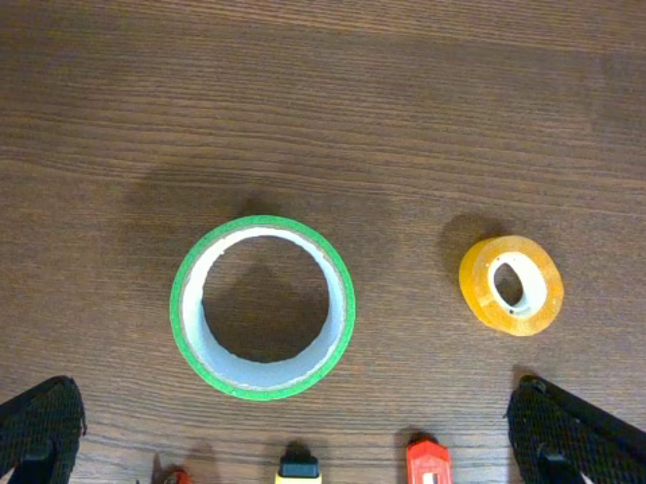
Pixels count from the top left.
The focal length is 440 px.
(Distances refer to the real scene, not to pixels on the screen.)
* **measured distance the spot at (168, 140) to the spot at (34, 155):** 8 cm
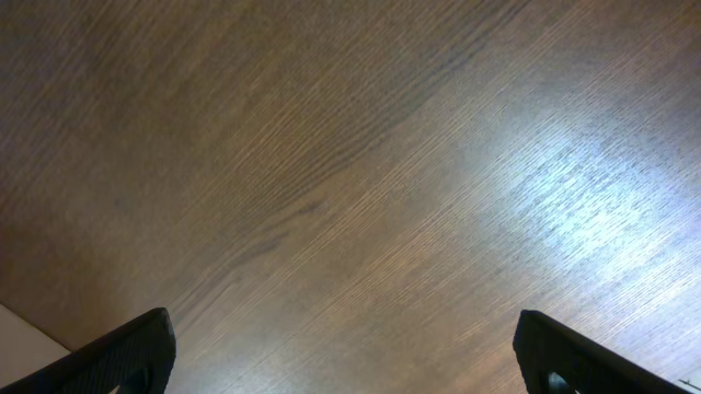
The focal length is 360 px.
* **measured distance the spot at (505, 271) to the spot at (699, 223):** 16 cm
